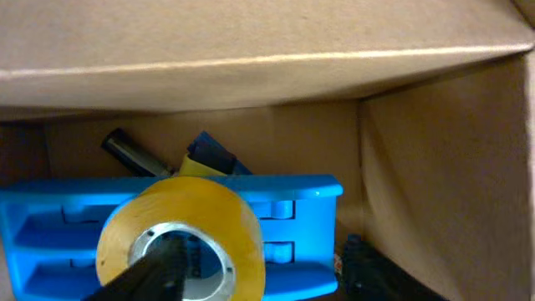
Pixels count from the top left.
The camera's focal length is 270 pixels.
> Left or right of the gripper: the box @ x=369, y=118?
Right, I think.
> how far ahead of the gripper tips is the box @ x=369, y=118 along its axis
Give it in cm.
8.0 cm.
